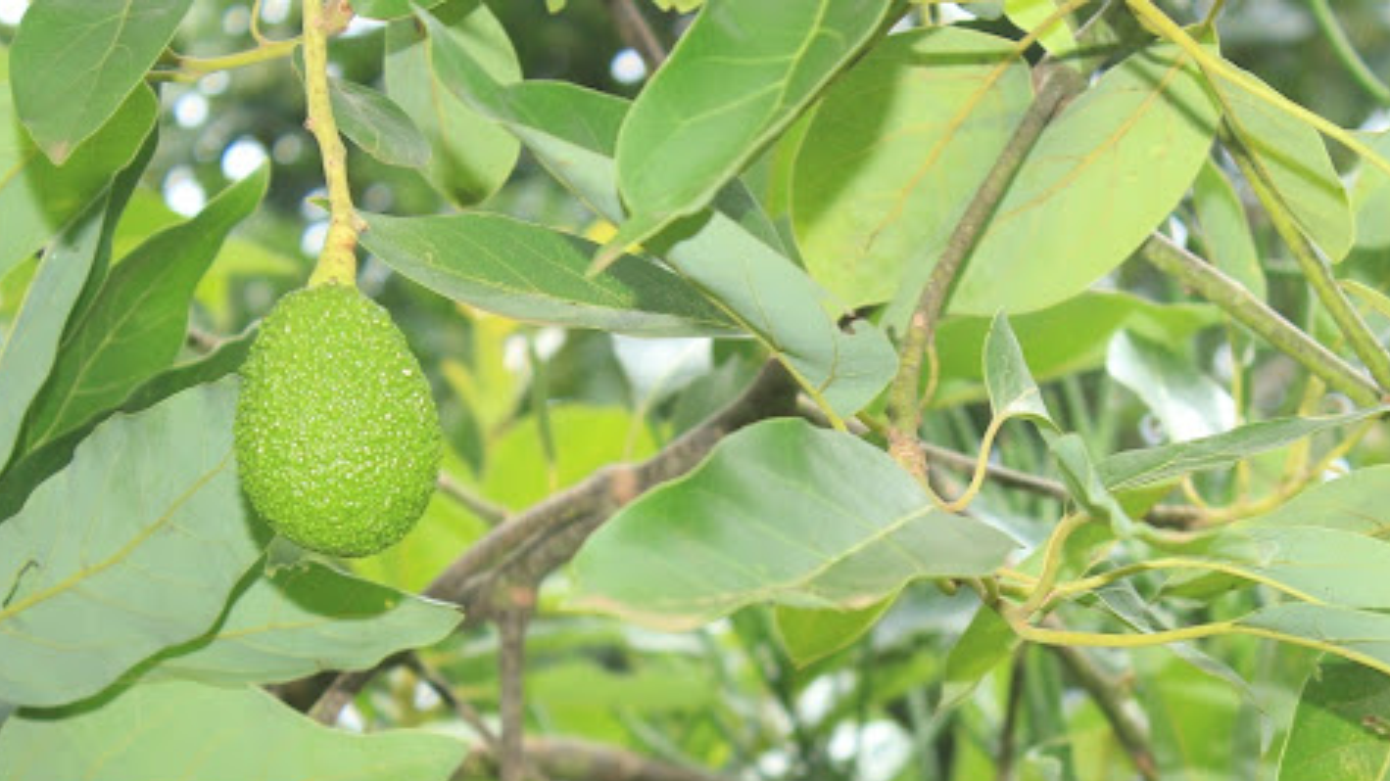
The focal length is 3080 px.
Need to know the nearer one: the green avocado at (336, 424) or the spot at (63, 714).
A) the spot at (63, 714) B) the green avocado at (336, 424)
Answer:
B
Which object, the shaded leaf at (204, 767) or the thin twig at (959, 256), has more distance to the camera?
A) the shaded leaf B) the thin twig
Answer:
A
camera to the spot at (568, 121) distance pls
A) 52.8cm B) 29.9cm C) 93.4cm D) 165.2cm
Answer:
C
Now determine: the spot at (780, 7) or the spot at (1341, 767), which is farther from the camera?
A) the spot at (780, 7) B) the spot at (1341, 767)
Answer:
B
